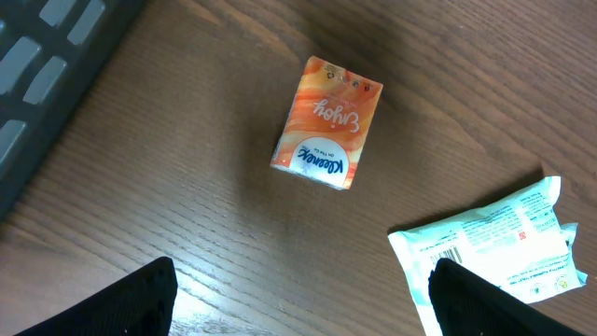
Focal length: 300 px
[INFO] claw tip to the small orange tissue pack at pixel (332, 110) distance: 122 mm
[INFO] the pale green packet at pixel (505, 238) left-right offset from the jaws: Right 143 mm
[INFO] lens-to-pale green packet at pixel (505, 238) distance: 209 mm
